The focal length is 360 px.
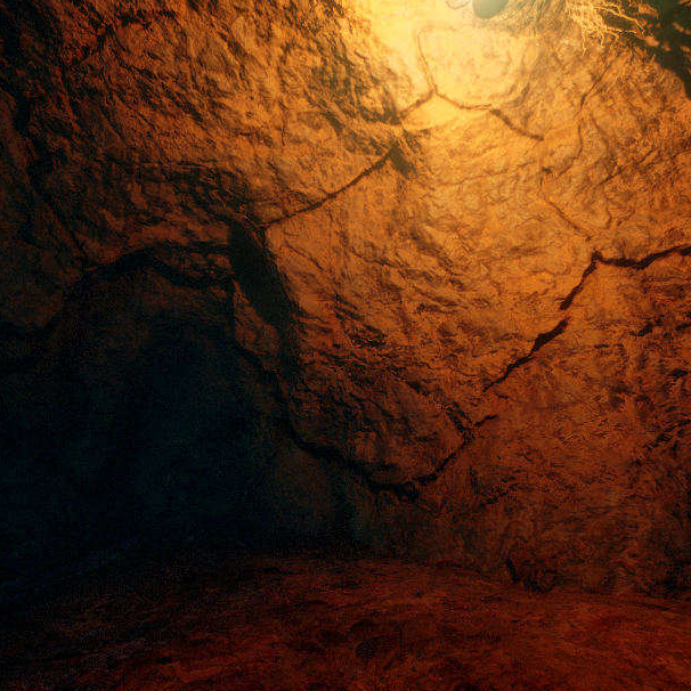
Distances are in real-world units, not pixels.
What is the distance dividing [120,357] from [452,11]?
5.22 meters

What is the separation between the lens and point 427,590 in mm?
2441

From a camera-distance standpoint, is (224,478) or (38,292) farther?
(224,478)

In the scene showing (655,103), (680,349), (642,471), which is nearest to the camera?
(642,471)

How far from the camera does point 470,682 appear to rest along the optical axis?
1380mm

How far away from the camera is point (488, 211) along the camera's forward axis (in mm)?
3962

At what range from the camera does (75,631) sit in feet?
7.35

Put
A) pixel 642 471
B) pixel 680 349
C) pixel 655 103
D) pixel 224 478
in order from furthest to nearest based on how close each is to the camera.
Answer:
pixel 224 478 → pixel 655 103 → pixel 680 349 → pixel 642 471

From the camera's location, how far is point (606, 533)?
7.44ft

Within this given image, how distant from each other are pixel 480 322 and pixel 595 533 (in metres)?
2.24

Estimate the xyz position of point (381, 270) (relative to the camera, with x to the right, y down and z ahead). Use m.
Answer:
(0.45, -0.91, 4.48)

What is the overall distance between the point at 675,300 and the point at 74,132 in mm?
5762

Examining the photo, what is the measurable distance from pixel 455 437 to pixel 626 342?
5.62 feet

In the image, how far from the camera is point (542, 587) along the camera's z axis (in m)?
2.22

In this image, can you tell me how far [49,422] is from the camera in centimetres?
409

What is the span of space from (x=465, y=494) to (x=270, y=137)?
13.5 feet

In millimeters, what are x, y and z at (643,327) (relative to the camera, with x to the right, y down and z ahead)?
(2534, -148, 3041)

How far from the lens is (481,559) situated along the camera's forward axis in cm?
271

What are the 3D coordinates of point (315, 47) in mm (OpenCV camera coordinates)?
(-274, -2736, 3378)

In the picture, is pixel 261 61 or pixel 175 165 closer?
pixel 261 61

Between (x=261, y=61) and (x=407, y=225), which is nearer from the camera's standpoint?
(x=261, y=61)

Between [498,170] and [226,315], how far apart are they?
3.91 m

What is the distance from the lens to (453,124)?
11.8 feet
